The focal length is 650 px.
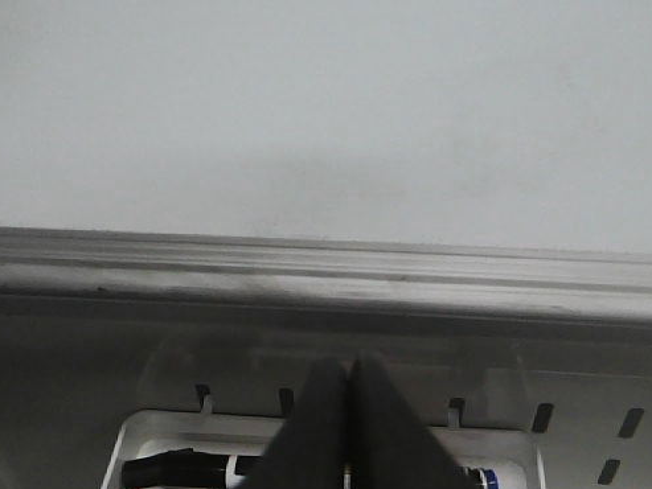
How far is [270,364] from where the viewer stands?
1.029 feet

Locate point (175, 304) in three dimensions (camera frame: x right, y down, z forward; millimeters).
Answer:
(-45, 18, 196)

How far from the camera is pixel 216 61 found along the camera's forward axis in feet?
0.660

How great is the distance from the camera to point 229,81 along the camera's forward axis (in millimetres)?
200

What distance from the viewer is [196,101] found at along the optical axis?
201 millimetres

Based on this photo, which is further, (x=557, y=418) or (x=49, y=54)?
(x=557, y=418)

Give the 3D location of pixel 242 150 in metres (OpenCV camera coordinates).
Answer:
(-0.025, -0.029, 0.198)

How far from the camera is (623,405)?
28.7 cm

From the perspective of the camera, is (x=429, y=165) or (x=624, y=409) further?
(x=624, y=409)

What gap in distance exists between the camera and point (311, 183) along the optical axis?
19.4 centimetres

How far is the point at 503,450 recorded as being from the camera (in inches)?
12.31

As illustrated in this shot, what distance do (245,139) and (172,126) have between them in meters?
0.023

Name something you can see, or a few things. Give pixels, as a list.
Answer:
- clear slotted holder (612, 434)

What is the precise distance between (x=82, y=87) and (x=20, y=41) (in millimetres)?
26

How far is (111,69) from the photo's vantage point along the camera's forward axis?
20.5 cm

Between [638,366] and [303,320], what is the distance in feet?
0.378
